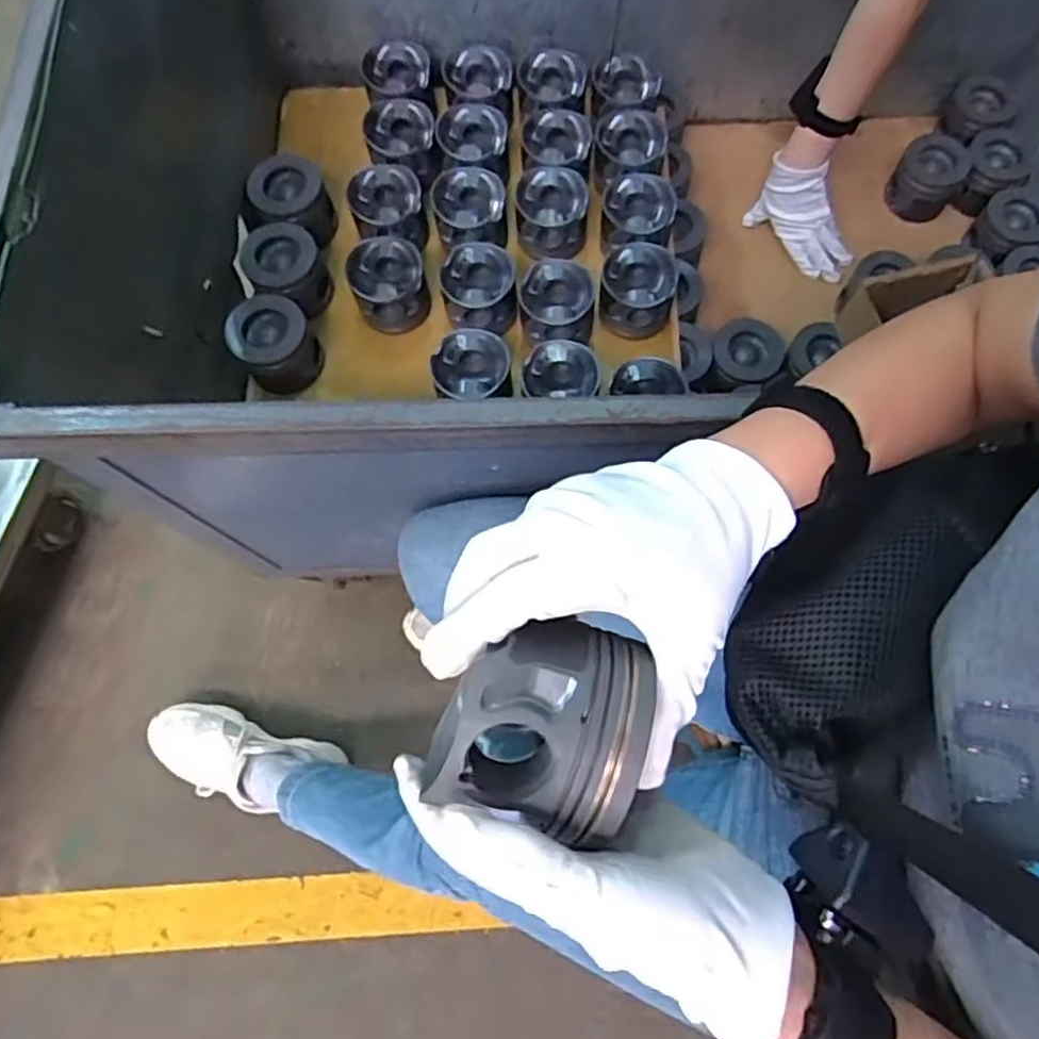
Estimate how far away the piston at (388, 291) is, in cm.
87.8
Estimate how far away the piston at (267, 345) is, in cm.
85.3
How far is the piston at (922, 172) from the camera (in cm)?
103.8
